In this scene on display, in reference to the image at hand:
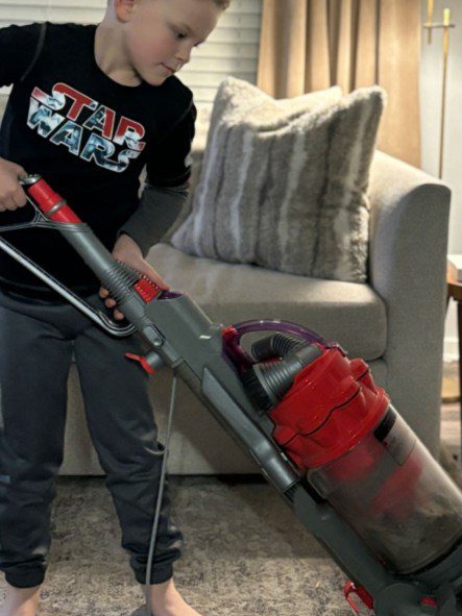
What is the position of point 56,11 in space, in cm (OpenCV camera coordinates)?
(-55, -93, 338)

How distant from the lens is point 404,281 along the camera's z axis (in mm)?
2353

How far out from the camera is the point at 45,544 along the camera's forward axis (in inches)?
72.6

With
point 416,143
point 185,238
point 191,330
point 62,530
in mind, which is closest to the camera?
point 191,330

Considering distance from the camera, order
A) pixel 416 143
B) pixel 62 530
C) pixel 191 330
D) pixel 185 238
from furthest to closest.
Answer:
pixel 416 143
pixel 185 238
pixel 62 530
pixel 191 330

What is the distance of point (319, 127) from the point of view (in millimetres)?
2496

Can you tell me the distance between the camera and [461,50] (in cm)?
341

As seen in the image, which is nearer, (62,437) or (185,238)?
(62,437)

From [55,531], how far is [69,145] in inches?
35.7

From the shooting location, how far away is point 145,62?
1587 mm

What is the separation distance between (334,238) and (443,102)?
0.79m

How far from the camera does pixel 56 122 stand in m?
1.63

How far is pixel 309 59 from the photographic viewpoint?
3.27m

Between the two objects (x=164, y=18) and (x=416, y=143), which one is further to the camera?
(x=416, y=143)

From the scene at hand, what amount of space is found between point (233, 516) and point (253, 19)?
5.72ft

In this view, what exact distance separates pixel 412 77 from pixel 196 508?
159 cm

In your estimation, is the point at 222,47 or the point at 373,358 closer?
the point at 373,358

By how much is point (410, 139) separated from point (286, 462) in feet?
6.31

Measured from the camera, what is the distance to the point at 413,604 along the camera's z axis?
5.32 feet

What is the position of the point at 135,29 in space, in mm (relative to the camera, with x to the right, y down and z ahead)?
(-141, -407, 1575)

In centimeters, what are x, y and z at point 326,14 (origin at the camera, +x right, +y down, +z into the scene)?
(29, -89, 325)

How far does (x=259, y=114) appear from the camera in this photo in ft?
8.75

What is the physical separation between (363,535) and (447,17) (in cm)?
193
